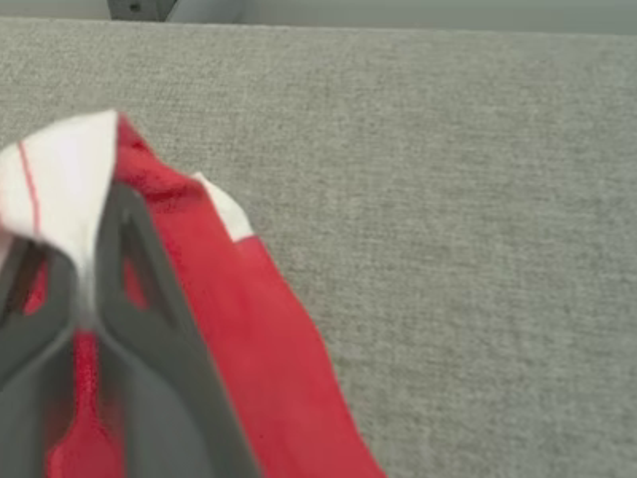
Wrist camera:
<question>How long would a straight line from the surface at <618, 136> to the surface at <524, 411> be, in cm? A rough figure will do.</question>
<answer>Roughly 7 centimetres</answer>
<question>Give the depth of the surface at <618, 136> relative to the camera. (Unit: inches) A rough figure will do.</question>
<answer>Roughly 8 inches</answer>
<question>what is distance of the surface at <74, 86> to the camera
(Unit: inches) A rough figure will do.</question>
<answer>Roughly 8 inches</answer>
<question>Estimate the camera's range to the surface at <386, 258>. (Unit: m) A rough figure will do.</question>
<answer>Roughly 0.17 metres</answer>
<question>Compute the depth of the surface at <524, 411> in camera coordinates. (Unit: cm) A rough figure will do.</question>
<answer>Roughly 15 centimetres</answer>
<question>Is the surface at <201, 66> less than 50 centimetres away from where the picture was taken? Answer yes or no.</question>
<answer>Yes</answer>
